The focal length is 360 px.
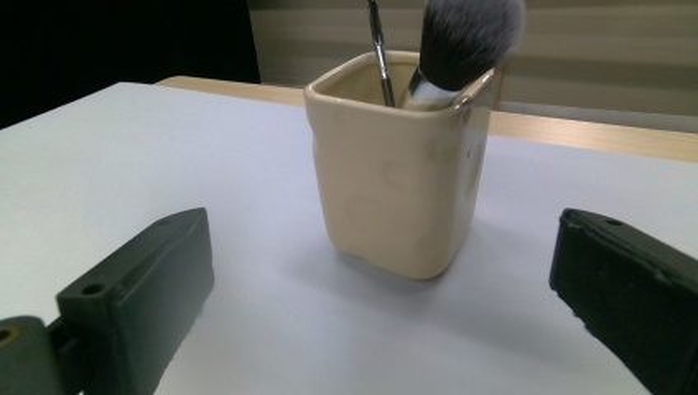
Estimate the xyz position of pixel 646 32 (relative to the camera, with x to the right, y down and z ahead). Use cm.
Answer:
(89.6, -49.5, 107.0)

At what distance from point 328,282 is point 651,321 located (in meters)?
0.170

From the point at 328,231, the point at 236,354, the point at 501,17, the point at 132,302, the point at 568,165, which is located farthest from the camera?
the point at 568,165

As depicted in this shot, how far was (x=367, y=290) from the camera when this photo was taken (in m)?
0.211

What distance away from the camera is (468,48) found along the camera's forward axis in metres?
0.120

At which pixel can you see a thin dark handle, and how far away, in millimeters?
(379, 50), 216 millimeters

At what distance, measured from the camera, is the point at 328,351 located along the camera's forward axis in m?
0.183

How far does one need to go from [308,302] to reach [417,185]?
0.317 ft

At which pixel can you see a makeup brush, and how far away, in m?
[465, 41], 0.119 m

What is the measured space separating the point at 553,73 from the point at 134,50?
1351 mm

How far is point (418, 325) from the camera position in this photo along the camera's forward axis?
7.50 inches

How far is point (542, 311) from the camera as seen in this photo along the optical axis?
189 mm

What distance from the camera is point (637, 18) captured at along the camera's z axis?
1063 millimetres

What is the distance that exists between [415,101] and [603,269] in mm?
103

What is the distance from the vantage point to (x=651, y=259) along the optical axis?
6.6 centimetres

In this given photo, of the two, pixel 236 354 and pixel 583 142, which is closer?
pixel 236 354

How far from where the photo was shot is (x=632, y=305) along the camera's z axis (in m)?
0.069

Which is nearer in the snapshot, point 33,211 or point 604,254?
point 604,254

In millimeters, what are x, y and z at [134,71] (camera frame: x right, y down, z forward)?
(-610, -357, 1013)
